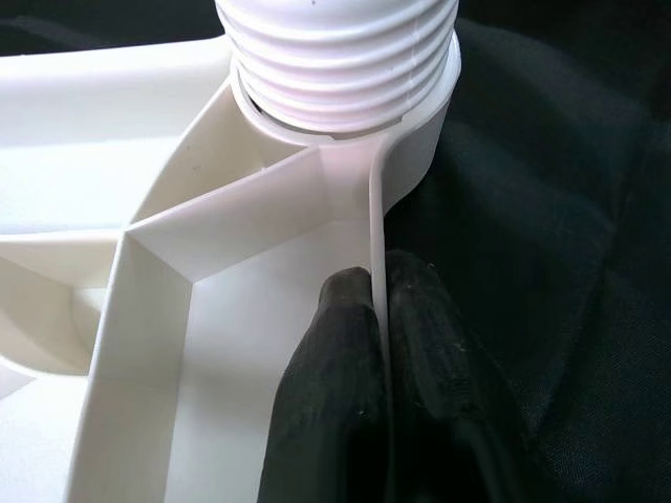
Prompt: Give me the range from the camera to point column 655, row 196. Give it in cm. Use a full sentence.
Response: Along the camera's viewing axis, point column 655, row 196 is 14.6 cm out.

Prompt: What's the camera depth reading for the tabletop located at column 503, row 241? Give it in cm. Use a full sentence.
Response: The camera is separated from the tabletop located at column 503, row 241 by 14.4 cm.

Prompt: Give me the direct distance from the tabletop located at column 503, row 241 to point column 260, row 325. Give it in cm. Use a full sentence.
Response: Point column 260, row 325 lies at a distance from the tabletop located at column 503, row 241 of about 8.5 cm.

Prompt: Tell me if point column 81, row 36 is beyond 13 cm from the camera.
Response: Yes

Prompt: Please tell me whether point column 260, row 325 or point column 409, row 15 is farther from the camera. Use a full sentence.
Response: Between point column 260, row 325 and point column 409, row 15, the greater distance from the camera belongs to point column 260, row 325.

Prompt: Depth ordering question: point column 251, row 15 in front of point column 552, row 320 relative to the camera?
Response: Yes

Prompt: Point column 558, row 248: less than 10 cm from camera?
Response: No

